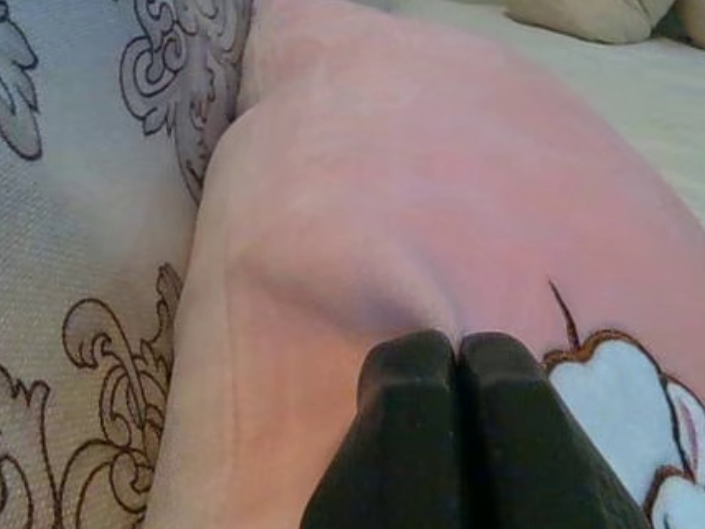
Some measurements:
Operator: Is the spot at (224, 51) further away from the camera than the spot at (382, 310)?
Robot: Yes.
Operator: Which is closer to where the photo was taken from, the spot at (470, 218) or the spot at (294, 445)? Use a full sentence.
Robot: Between the spot at (470, 218) and the spot at (294, 445), the one closer to the camera is the spot at (294, 445).
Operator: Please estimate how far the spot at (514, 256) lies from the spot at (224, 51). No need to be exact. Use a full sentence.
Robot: The straight-line distance between the spot at (514, 256) and the spot at (224, 51) is 17 centimeters.
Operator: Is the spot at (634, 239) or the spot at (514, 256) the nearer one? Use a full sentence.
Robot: Checking the spot at (634, 239) against the spot at (514, 256), the one with less depth is the spot at (514, 256).
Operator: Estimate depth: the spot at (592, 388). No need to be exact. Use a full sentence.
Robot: From the viewpoint of this photo, the spot at (592, 388) is 12 centimeters away.
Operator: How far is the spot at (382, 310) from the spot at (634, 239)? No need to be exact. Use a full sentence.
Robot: Taking depth into account, the spot at (382, 310) and the spot at (634, 239) are 9 centimeters apart.
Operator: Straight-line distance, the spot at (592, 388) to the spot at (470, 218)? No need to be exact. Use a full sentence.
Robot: Between the spot at (592, 388) and the spot at (470, 218), the distance is 5 centimeters.
